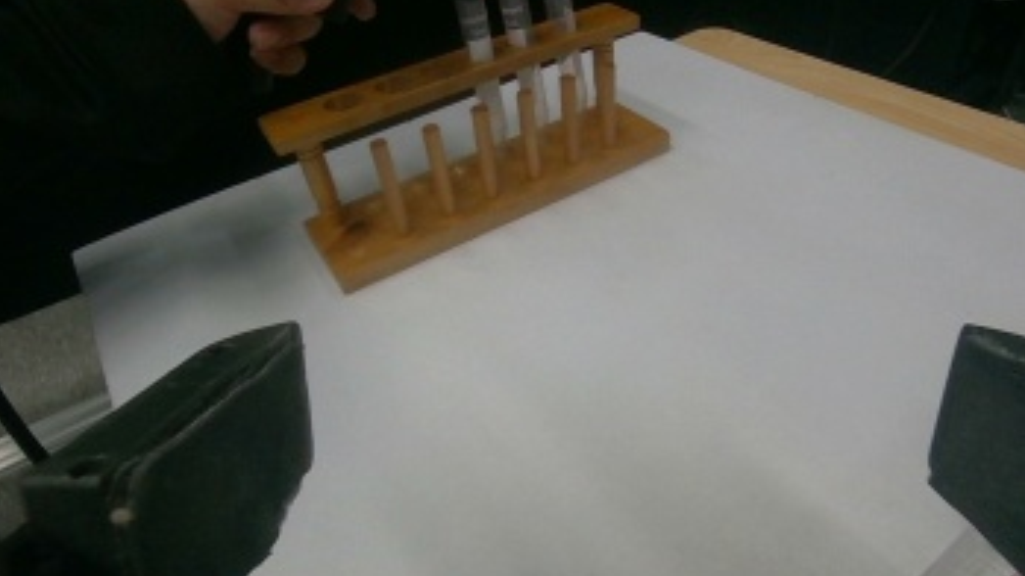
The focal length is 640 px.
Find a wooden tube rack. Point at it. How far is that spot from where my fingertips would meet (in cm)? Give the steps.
Where the fingertips would meet: at (604, 348), depth ≈ 11.2 cm
Wooden tube rack: at (380, 230), depth ≈ 37.9 cm
Ahead = object depth − fingertip depth = 37.9 − 11.2 = 26.7 cm
Right of the fingertips ≈ -11.2 cm
Down from the fingertips ≈ -5.4 cm
Total distance = √(ahead² + right² + down²) = √(26.7² + (-11.2)² + (-5.4)²) = 29.5 cm
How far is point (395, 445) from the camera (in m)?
0.28
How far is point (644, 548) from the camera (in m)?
0.24
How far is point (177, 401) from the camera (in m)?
0.07
